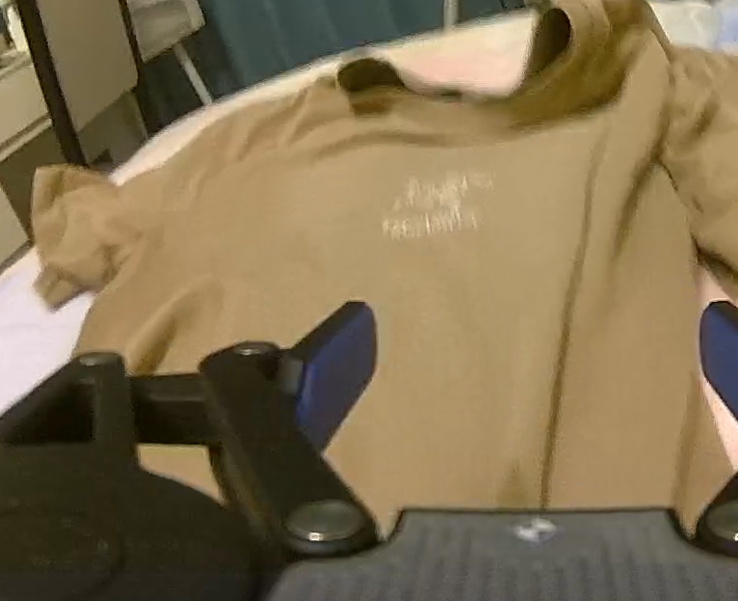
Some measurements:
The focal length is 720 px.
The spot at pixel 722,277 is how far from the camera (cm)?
29 cm, roughly.

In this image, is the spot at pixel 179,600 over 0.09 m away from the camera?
No.

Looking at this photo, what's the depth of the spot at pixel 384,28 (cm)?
169 cm, roughly.

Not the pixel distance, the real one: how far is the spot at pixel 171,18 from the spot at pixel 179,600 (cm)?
Roughly 194 cm in a straight line.

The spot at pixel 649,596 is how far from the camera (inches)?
2 in from the camera.

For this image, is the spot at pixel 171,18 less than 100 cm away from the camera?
No.

